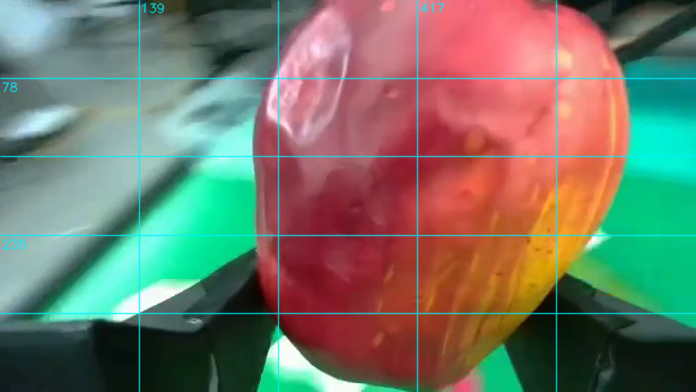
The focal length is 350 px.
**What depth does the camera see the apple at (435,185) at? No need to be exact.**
2 in

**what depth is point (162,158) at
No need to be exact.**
82 in

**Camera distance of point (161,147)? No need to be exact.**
85 in

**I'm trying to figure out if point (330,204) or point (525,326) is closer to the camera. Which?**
point (330,204)

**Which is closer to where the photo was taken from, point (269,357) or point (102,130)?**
point (269,357)

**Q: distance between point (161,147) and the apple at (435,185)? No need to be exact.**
96 in

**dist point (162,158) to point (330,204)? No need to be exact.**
91 in

